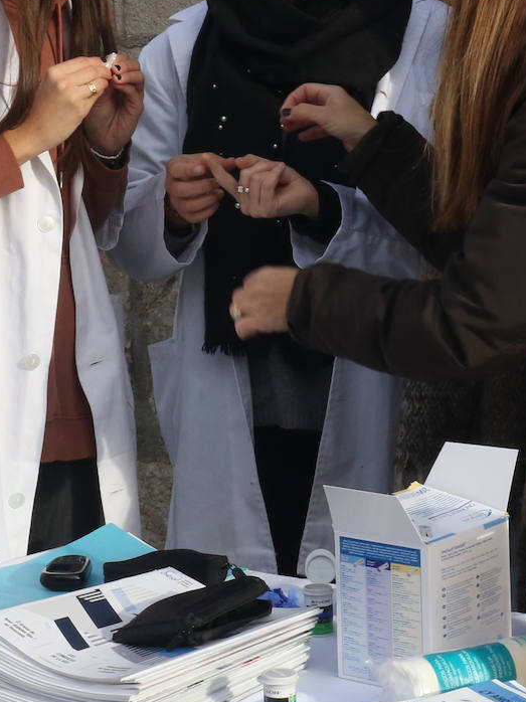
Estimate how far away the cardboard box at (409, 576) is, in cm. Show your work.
Edges: (446, 442), (446, 651)
Real size ≈ 22.0 cm
Size in the image = 651 - 442 = 209 px
Focal length ≈ 1580 px
Depth = focal length × real size / size in the image = 1580 × 22.0 / 209 = 166.3 cm
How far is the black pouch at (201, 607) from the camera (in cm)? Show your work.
Edges: (112, 639), (267, 591)
Real size ≈ 17.1 cm
Size in the image = √((267 - 112)² + (639 - 591)²) = 162 px
Depth = focal length × real size / size in the image = 1580 × 17.1 / 162 = 166.8 cm
